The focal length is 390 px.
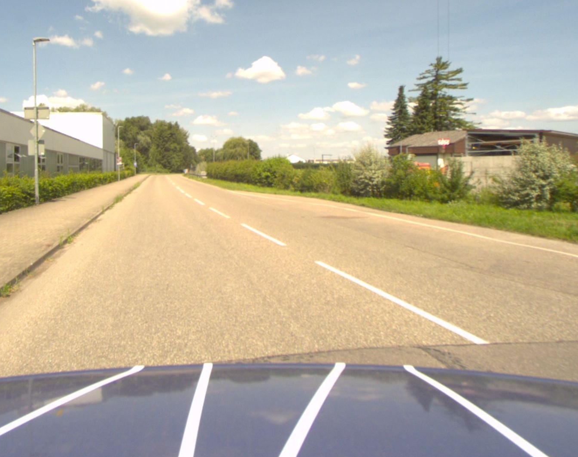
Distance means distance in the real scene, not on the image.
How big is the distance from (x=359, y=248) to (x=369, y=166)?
12.7 meters

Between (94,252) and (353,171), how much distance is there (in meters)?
15.3

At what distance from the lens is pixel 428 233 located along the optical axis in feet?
36.8

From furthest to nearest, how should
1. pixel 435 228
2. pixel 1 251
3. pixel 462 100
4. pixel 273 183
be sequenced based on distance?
pixel 462 100 > pixel 273 183 > pixel 435 228 > pixel 1 251

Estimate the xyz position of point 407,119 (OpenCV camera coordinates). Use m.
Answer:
(17.96, -17.54, 65.37)

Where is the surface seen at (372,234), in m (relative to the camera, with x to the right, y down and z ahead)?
(2.01, 0.09, 10.94)

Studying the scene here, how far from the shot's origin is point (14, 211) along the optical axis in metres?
11.8

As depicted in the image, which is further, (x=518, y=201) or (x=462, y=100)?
(x=462, y=100)

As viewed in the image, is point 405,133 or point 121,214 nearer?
point 121,214

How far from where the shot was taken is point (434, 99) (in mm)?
66666

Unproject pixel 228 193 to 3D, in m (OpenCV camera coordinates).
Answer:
(-4.15, -2.27, 25.46)

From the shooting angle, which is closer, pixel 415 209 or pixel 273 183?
pixel 415 209

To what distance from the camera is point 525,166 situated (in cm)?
1575

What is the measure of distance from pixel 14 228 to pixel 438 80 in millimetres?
69033

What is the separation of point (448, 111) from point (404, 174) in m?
53.1

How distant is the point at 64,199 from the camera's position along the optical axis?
17386mm

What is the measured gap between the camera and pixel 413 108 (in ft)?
207

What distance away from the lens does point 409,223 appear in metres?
13.4

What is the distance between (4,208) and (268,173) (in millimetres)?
20459

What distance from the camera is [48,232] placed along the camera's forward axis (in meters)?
8.93

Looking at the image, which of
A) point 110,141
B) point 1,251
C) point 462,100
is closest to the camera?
point 1,251

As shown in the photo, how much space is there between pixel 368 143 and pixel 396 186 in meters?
2.64

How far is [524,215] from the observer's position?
46.8ft
